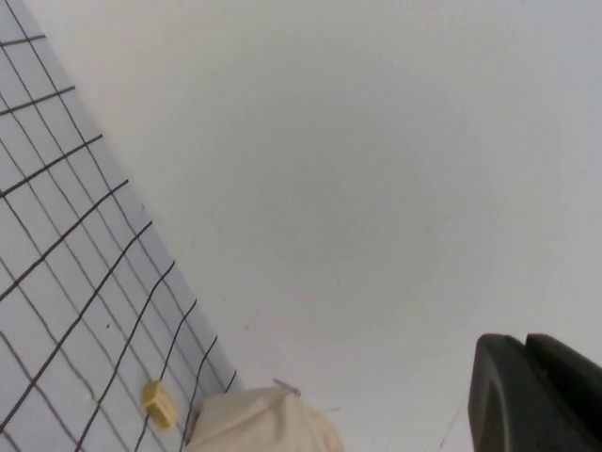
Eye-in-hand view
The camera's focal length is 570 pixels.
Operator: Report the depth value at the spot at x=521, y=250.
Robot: approximately 57.8 cm
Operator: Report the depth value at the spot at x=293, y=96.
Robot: approximately 52.7 cm
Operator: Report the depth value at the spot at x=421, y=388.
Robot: approximately 64.5 cm
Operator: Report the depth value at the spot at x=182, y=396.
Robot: approximately 51.6 cm
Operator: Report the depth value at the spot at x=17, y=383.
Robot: approximately 31.9 cm
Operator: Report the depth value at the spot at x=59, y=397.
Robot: approximately 35.0 cm
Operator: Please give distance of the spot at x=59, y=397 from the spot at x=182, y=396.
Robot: approximately 17.7 cm
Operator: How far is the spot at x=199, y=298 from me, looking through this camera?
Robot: approximately 61.6 cm
